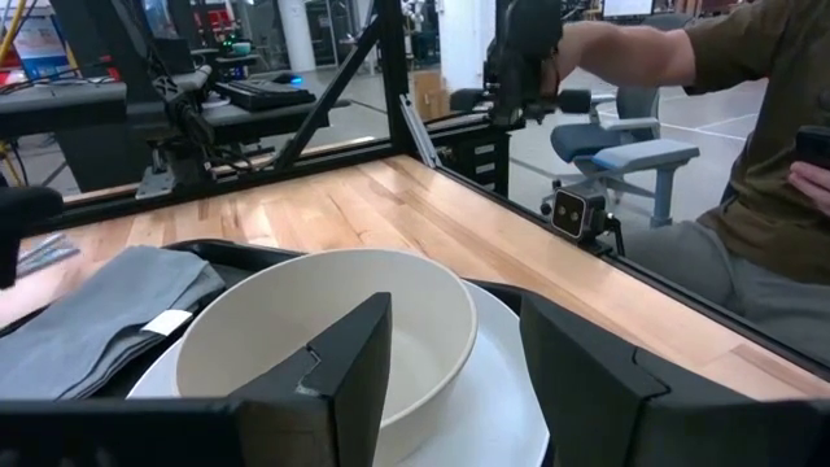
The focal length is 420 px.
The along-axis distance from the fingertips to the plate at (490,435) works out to 9.8 cm.
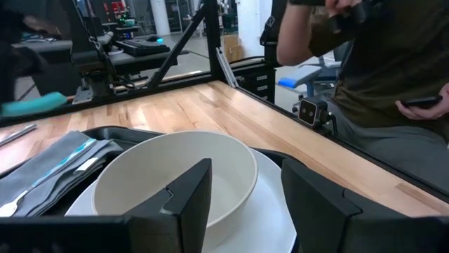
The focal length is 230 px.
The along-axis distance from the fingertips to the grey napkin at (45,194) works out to 16.8 cm.
